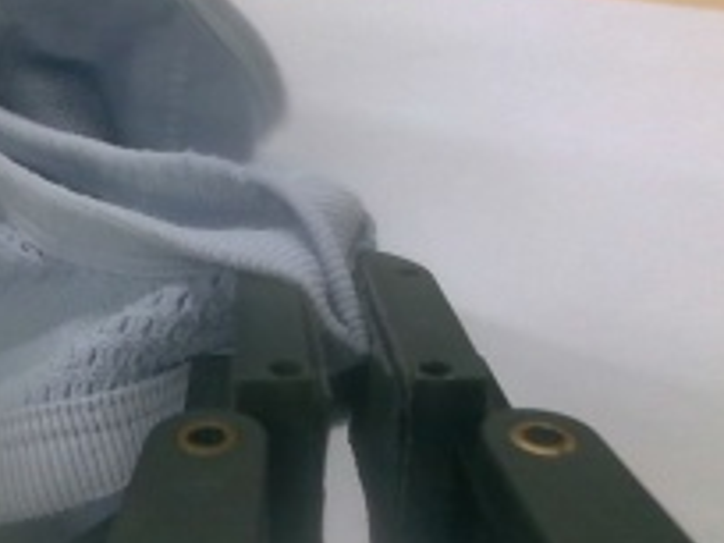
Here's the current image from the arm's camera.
the spot at 502,456 range from camera - 70 millimetres.
distance camera to the spot at 715,5 - 389 millimetres.
camera depth of the spot at 644,204 - 265 millimetres.
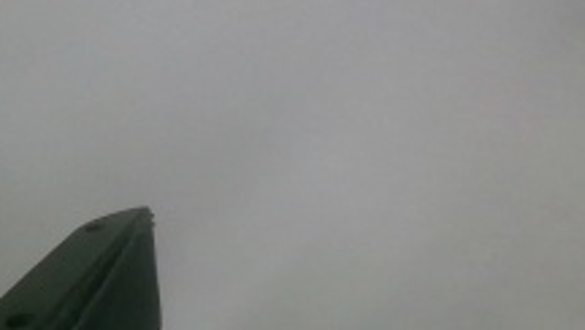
the spot at 483,106 range from camera - 242 millimetres.
distance camera to the spot at 285,220 - 203 millimetres.
camera depth of the spot at 301,201 - 207 millimetres.
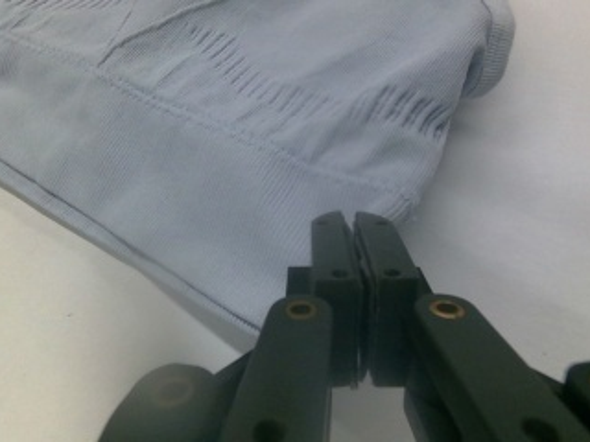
the spot at 126,93 range from camera - 185 millimetres.
distance camera to the spot at 364,251 - 87 millimetres.
camera depth of the spot at 284,116 - 163 millimetres.
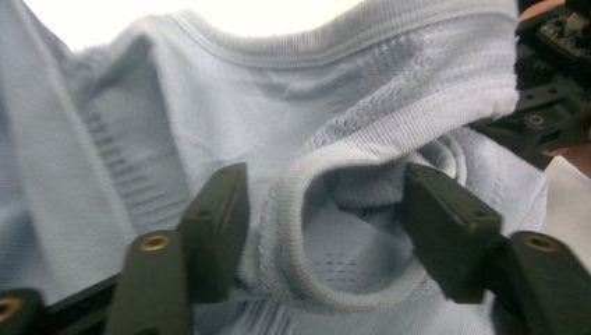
the spot at 488,56 range from camera - 99 millimetres.
distance camera to the spot at 62,282 - 100 millimetres.
camera depth of the spot at 258,45 - 140 millimetres.
